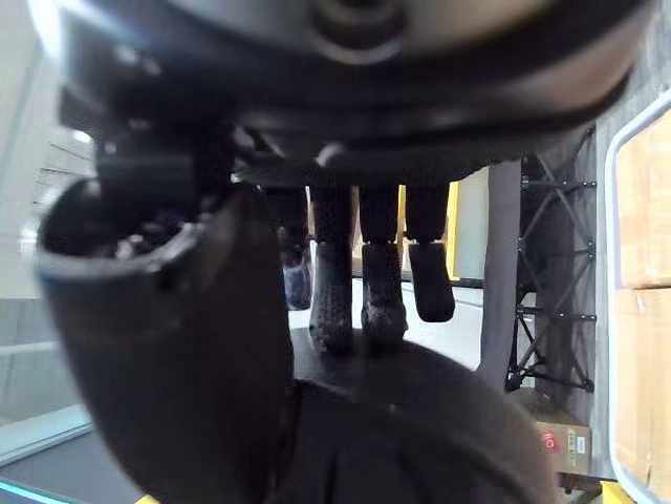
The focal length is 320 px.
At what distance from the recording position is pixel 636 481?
1.260 feet

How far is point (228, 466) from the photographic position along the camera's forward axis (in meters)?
0.06

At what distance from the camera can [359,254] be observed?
122 mm

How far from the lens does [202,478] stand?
0.06 metres

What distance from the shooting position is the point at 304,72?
0.05 metres

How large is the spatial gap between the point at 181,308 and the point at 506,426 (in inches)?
3.35

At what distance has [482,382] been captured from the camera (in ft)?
0.32

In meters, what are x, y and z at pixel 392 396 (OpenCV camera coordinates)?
(0.012, 0.034, 0.078)

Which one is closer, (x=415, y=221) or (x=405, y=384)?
(x=405, y=384)

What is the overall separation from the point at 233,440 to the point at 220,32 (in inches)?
2.72

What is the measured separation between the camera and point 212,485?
6.4cm

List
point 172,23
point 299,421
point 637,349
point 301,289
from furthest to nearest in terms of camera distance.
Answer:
point 637,349
point 301,289
point 299,421
point 172,23

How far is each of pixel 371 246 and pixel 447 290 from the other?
0.03 meters

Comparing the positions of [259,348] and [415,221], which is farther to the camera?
[415,221]

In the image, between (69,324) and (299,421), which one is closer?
(69,324)

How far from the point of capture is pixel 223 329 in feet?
0.17

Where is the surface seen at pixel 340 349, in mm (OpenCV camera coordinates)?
(-1, 29, 103)

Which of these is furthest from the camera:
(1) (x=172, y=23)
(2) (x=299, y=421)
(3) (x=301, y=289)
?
(3) (x=301, y=289)

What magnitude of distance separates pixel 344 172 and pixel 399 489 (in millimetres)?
67

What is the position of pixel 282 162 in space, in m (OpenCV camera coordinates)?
(-0.013, -0.020, 0.065)

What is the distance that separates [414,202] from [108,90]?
8.6cm

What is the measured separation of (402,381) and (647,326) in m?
0.48

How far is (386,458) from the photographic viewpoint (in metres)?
0.07
